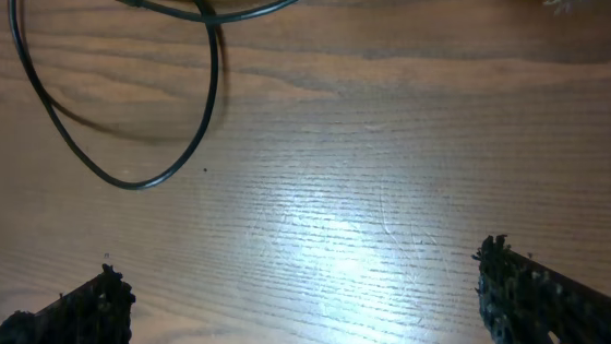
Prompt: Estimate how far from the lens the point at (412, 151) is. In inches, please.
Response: 7.9in.

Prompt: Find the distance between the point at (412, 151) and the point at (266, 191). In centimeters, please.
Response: 9.5cm.

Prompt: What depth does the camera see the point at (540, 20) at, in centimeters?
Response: 16.6cm.

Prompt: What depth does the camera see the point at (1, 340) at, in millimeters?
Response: 60mm.

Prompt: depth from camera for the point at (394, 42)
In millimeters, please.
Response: 185mm.

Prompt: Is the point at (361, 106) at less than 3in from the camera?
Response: Nope.

